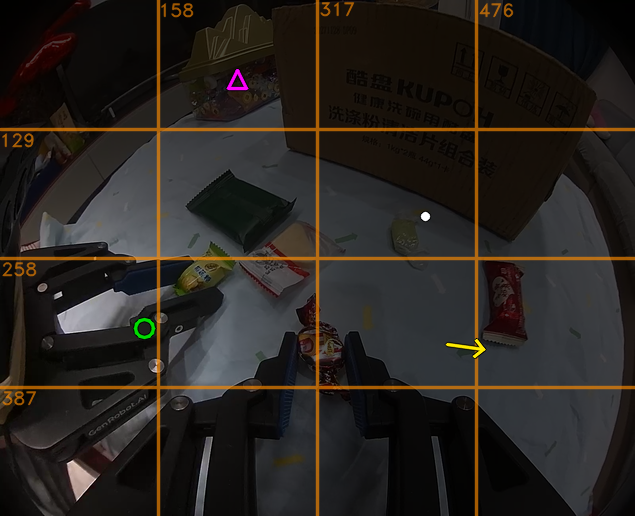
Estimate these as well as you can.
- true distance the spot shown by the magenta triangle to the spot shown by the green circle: 0.341 m
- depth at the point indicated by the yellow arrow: 0.122 m
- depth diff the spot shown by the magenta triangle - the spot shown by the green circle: 0.162 m
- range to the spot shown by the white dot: 0.176 m
